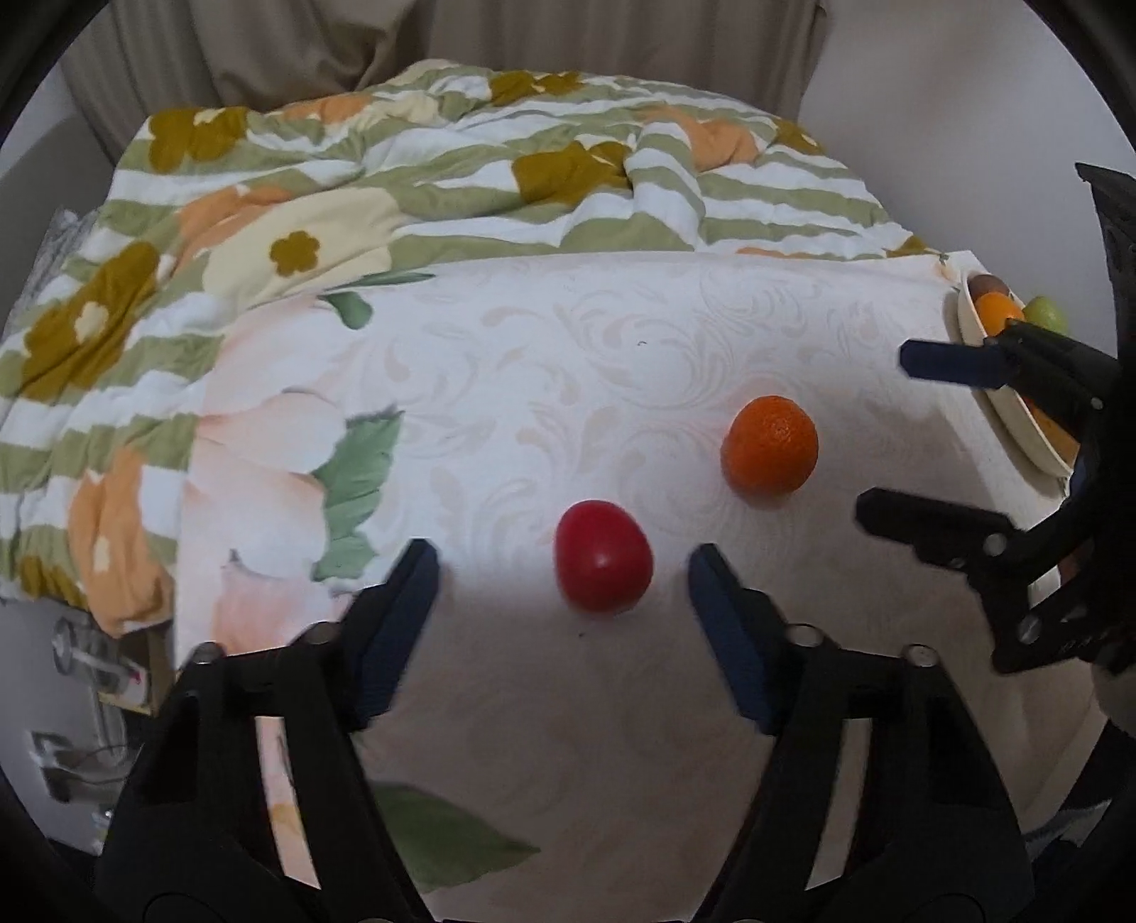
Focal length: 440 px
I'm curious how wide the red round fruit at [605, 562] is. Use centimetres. 2.9 cm.
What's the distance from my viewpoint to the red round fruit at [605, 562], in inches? 4.7 in.
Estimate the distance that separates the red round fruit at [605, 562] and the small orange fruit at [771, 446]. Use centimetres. 6.7 cm.
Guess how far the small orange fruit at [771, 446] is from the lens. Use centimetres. 13.5 cm.
